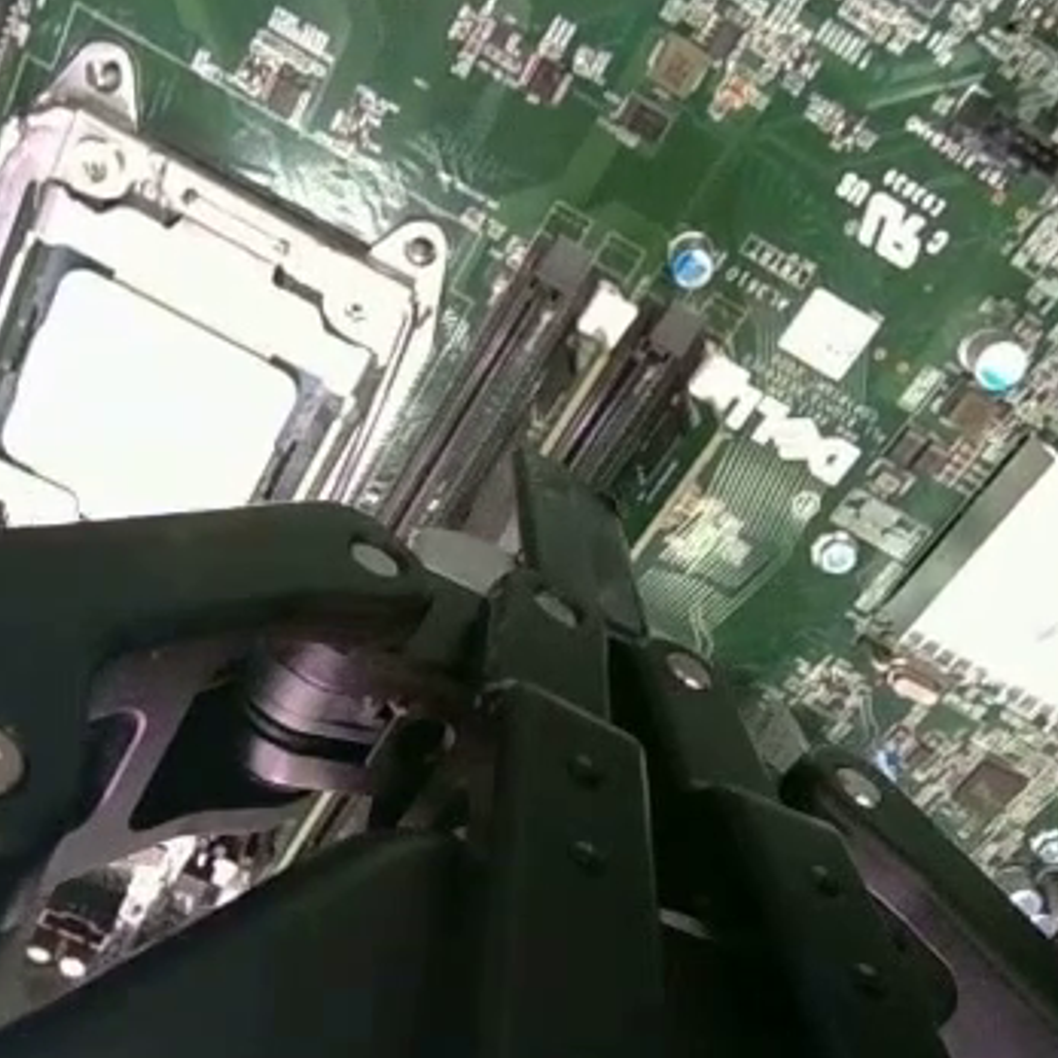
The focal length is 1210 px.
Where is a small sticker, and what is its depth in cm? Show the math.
Pixel: (830, 330)
Edge pixels: (797, 315), (860, 351)
Size in pixels = sqrt((860 - 797)**2 + (351 - 315)**2) = 73 px
True size ~ 1.3 cm
Depth = focal length * true size / size in pixels = 1210 * 1.3 / 73 = 21.5 cm
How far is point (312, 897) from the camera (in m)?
0.080
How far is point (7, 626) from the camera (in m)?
0.084
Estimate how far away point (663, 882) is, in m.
0.109
